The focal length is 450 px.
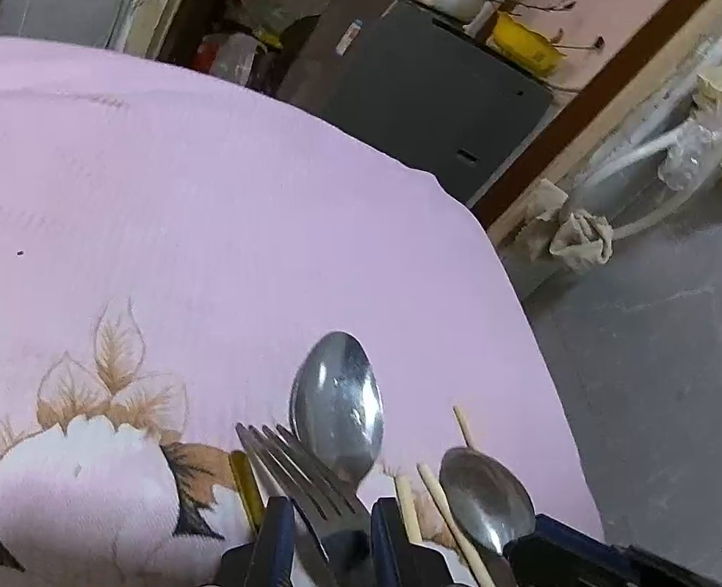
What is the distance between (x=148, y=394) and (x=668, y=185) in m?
0.716

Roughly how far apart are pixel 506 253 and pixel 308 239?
685 millimetres

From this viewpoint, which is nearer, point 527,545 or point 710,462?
point 527,545

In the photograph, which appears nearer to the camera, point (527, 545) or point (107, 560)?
point (107, 560)

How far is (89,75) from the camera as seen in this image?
216 millimetres

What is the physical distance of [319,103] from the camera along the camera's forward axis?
39.06 inches

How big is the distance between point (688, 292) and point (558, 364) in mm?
290

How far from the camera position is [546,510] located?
197 millimetres

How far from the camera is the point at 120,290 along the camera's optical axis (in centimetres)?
14.2

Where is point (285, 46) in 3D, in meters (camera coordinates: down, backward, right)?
(-0.887, -1.411, -0.241)

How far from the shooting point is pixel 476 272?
32.2cm

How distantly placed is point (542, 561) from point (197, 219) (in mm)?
198

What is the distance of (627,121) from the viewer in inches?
25.50

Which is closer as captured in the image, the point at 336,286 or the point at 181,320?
the point at 181,320

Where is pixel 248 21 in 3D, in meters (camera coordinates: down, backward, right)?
(-1.054, -1.450, -0.387)

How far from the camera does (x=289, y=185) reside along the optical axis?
24.8 centimetres

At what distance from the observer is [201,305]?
0.158 meters

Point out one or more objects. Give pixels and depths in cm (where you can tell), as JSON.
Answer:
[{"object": "pink flowered cloth", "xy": [163, 215], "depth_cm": 17.7}, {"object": "gold-handled utensil", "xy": [258, 509]}, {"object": "large spoon", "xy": [339, 399], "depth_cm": 15.1}, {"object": "smaller spoon", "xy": [486, 502], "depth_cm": 16.3}, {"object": "steel fork", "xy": [299, 465], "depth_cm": 13.5}]
